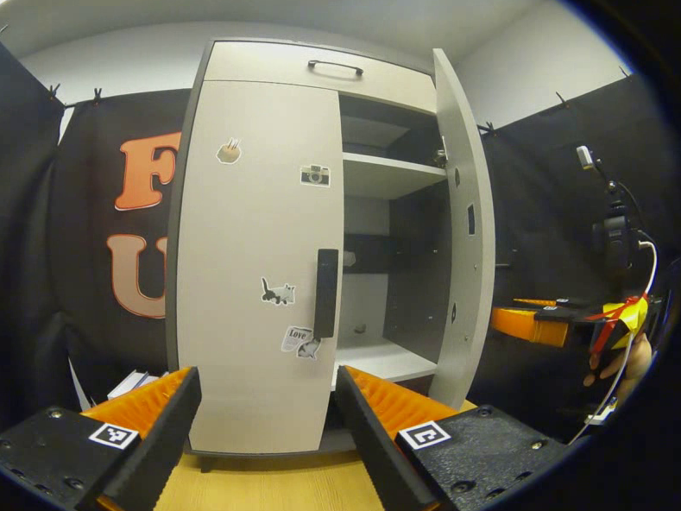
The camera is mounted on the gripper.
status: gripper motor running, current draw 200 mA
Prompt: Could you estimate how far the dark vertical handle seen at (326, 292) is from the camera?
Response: 16 inches.

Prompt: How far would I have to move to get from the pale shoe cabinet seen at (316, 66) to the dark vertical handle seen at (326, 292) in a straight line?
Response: 20 inches.

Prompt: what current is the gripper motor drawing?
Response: 200 mA

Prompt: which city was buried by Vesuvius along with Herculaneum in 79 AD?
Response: Pompeii

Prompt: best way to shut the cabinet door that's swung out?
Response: Push it gently toward the frame.

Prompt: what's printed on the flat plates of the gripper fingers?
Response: Each one has a black and white square fiducial marker.

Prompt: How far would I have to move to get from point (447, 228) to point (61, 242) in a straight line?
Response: 49 inches.

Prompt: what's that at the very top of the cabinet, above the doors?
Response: It's a drawer front with a dark curved bar handle.

